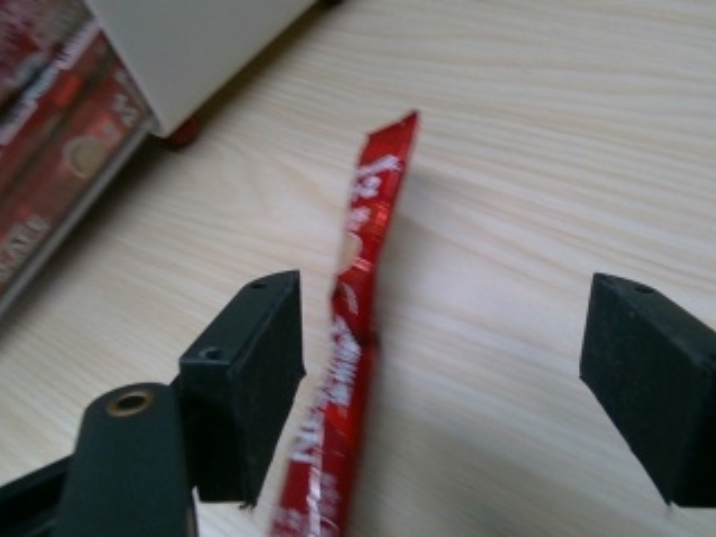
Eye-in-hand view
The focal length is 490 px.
From where the picture was taken, the tray at (x=21, y=202) is about 161 mm away.
Of the sachet at (x=363, y=278) and pixel (x=171, y=68), the one with the larger depth is pixel (x=171, y=68).
Between pixel (x=57, y=202) and pixel (x=607, y=486), the one lying at greater depth is pixel (x=57, y=202).
Depth-wise, pixel (x=417, y=227) exceeds pixel (x=462, y=464) by 47 mm.
Relative to the camera, pixel (x=558, y=215) sits at a depth of 168 mm.
Judging by eye, pixel (x=551, y=361) is 140 mm from the camera.
